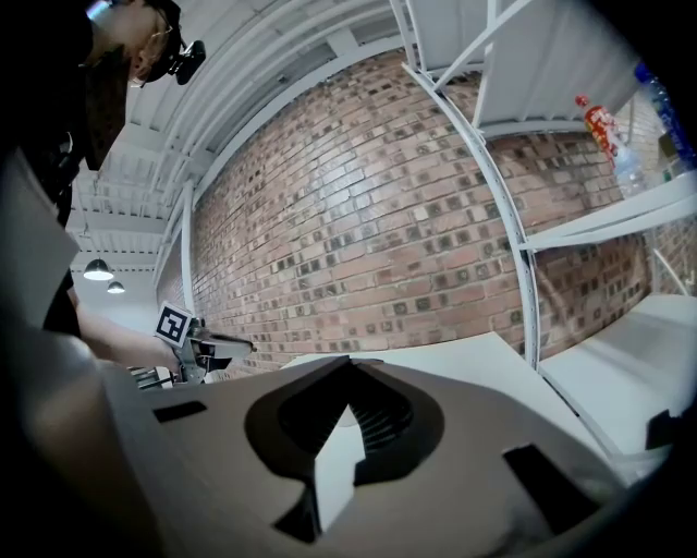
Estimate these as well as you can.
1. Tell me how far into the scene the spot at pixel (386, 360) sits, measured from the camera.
20.1 in
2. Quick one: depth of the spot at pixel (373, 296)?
23.8 in
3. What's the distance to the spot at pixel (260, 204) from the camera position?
34.2 in
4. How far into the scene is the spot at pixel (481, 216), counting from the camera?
17.3 in
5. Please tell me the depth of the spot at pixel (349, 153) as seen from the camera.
24.6 in
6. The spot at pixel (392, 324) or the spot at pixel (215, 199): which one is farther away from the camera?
the spot at pixel (215, 199)
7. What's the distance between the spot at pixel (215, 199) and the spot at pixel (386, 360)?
71.3 in
